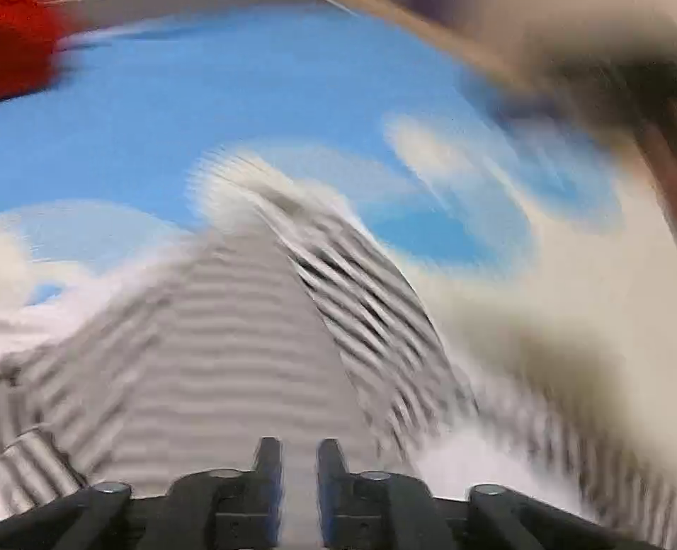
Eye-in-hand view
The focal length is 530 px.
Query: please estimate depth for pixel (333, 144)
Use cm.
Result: It's roughly 69 centimeters from the lens.
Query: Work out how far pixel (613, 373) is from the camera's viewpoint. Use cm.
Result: I'd estimate 50 centimeters.
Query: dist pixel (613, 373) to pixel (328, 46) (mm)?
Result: Around 822 millimeters.
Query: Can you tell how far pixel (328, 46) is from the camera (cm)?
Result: The depth is 101 centimeters.
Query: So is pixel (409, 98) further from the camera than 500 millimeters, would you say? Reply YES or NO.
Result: YES
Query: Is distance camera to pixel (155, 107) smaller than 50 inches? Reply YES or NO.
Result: YES
